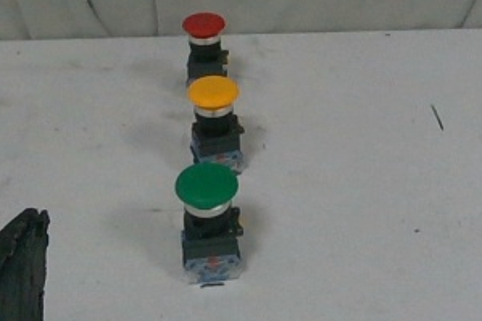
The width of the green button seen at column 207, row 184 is 3.9 cm.
